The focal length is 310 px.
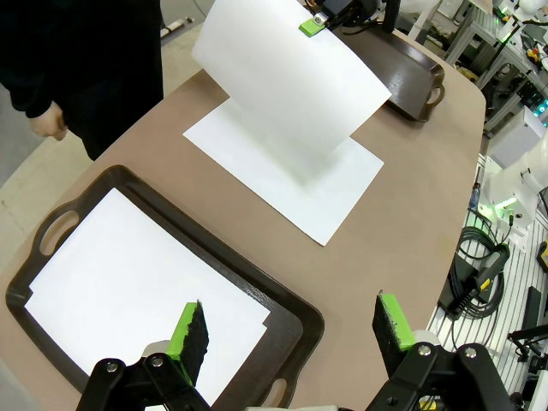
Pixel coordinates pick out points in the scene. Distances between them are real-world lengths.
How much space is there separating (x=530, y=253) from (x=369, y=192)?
731 mm

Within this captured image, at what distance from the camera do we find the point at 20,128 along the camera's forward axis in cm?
126.7

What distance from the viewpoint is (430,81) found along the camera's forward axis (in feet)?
2.230

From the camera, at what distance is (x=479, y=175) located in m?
0.797

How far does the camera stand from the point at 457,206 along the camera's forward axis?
0.556 m

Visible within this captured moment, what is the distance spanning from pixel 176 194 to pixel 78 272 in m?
0.190

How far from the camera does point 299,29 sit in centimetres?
34.5

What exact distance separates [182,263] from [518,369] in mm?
931

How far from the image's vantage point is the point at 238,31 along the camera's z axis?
14.80 inches

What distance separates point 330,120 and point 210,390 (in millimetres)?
390

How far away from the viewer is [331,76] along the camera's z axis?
36.0 cm

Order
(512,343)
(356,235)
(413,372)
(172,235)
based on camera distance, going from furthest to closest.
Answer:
(512,343) > (356,235) > (172,235) > (413,372)

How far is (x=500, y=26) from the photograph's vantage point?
1572mm

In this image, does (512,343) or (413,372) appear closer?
(413,372)

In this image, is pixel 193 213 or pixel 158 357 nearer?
pixel 158 357

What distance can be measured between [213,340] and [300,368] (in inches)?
4.79

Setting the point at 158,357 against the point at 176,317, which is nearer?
the point at 158,357

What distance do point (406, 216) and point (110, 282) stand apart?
49.1 centimetres

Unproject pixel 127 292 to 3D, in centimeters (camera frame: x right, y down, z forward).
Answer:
(-20.6, 9.9, 38.2)

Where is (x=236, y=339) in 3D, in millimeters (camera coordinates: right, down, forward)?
(-55, 159, 389)

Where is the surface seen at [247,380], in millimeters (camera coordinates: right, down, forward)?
(-41, 213, 371)

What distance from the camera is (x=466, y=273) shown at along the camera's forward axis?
66.6 cm

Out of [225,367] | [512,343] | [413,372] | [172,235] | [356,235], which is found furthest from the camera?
[512,343]
